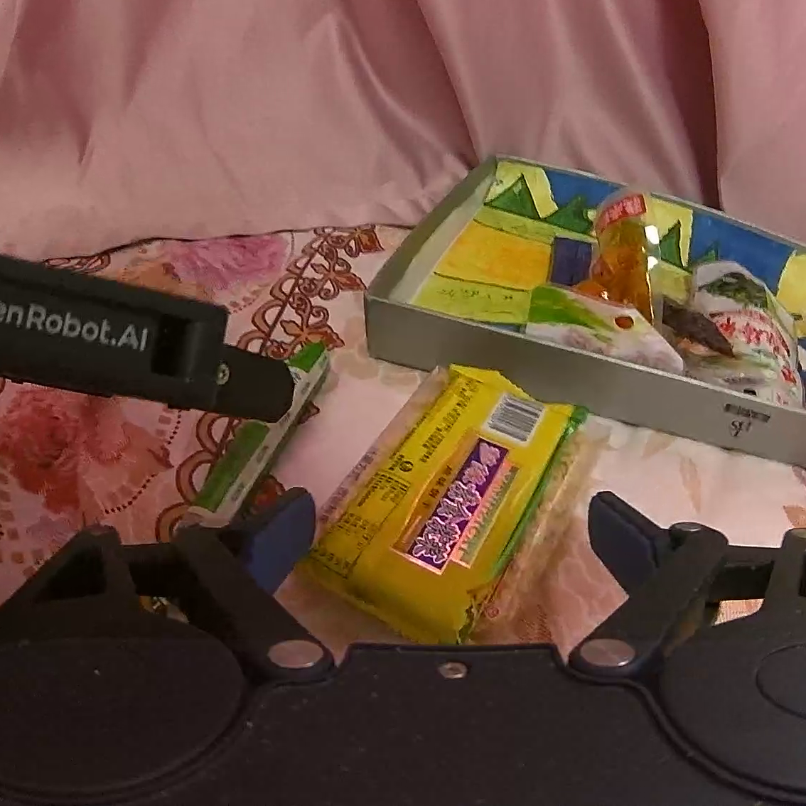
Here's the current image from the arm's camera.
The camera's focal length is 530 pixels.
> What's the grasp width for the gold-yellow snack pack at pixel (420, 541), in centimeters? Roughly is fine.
5 cm
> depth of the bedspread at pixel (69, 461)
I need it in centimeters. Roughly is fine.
18 cm
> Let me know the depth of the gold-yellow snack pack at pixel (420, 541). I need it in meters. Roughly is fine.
0.15 m
